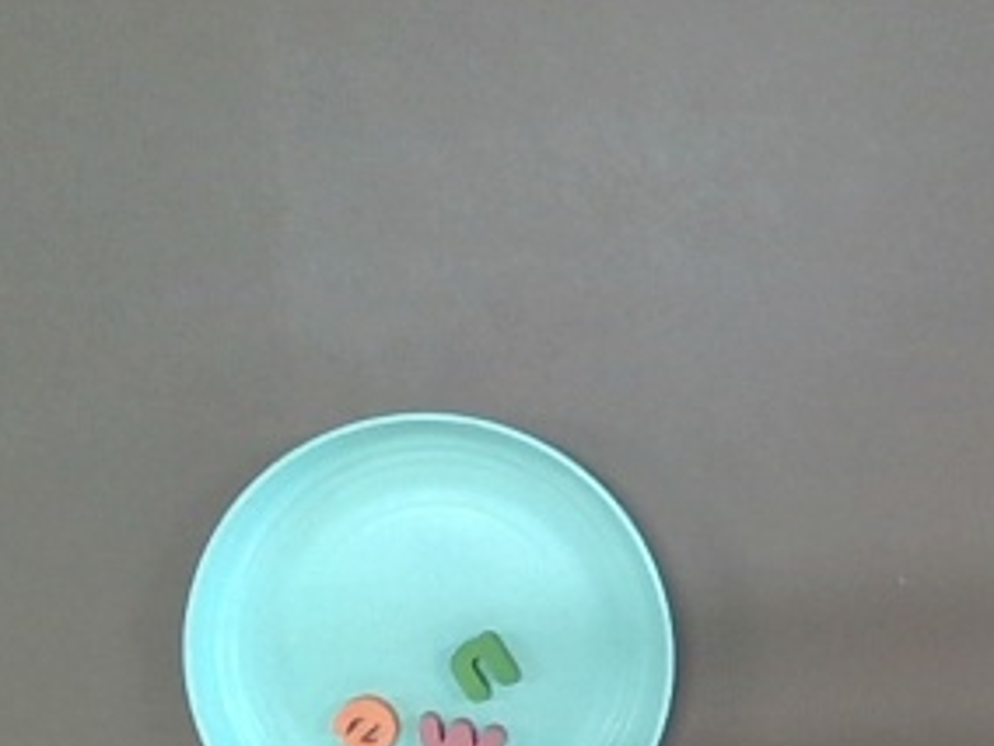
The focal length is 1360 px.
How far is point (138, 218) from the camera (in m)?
0.55
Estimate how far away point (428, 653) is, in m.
0.57
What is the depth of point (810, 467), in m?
0.56
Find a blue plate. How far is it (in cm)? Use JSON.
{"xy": [432, 660], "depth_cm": 56.8}
